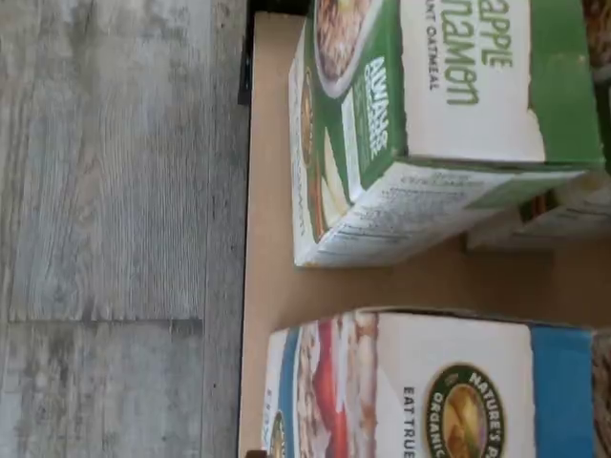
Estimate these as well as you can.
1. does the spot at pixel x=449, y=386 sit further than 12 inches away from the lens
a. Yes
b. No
b
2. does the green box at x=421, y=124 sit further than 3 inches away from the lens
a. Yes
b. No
a
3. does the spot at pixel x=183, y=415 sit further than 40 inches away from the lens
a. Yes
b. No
b
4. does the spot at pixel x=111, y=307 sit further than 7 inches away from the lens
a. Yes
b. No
a
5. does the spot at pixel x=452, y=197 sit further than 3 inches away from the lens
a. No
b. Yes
b
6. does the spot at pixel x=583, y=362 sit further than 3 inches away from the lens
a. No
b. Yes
b
